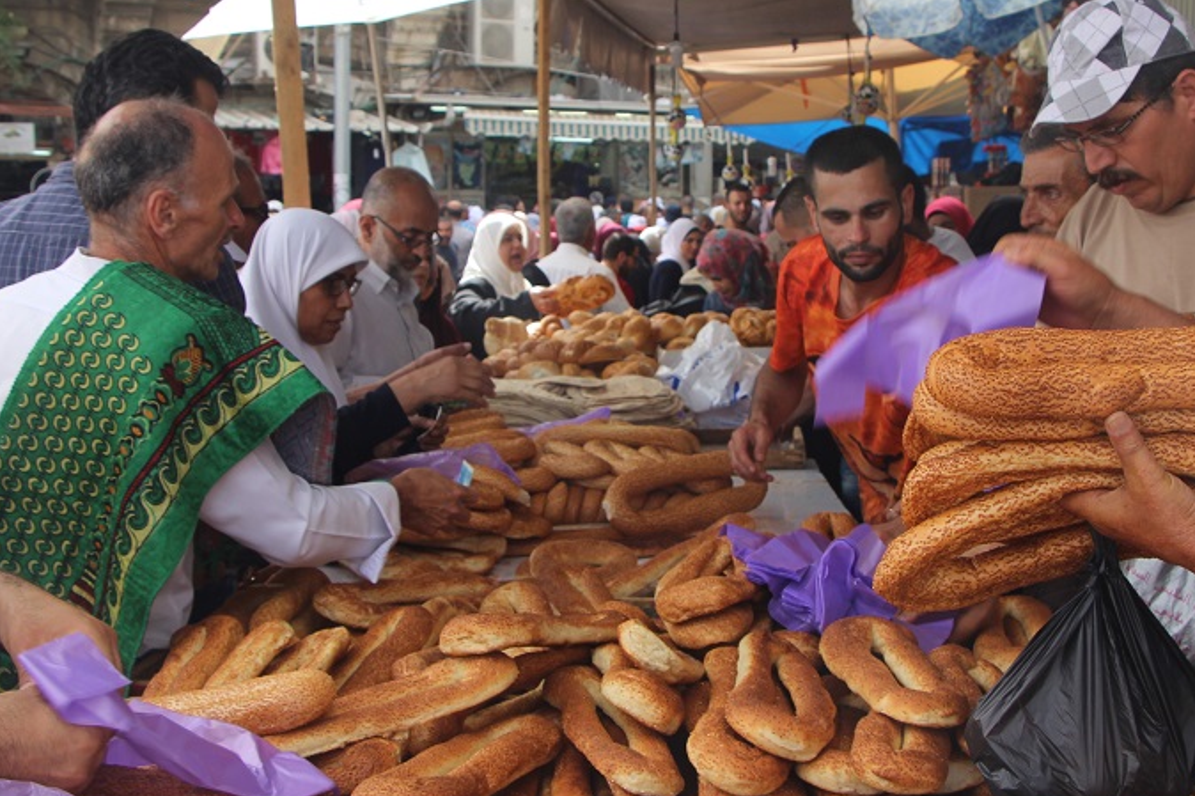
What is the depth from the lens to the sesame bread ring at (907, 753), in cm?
166.0
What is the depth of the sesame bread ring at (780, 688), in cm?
182.3
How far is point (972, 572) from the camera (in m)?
1.646
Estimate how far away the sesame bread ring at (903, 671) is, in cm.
189.0
